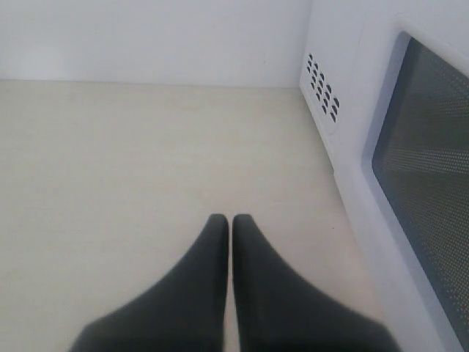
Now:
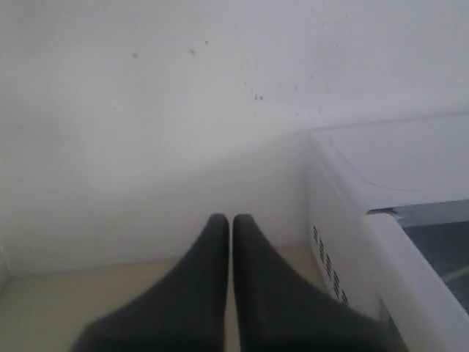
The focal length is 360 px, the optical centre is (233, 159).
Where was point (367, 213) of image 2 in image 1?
out of view
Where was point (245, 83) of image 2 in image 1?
out of view
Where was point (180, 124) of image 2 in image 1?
out of view
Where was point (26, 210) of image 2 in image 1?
out of view
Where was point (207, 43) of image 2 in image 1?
out of view
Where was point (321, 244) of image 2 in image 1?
[315, 67]
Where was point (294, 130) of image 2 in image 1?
out of view
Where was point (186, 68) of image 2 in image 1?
out of view
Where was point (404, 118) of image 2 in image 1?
out of view
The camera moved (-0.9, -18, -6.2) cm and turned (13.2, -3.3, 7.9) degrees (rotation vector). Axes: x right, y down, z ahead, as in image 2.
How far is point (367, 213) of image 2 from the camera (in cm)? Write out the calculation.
Same point in image 1: out of view, so can't triangulate
Estimated depth ≈ 37.0 cm
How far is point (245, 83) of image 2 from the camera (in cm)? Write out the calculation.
Same point in image 1: out of view, so can't triangulate
Estimated depth ≈ 59.5 cm
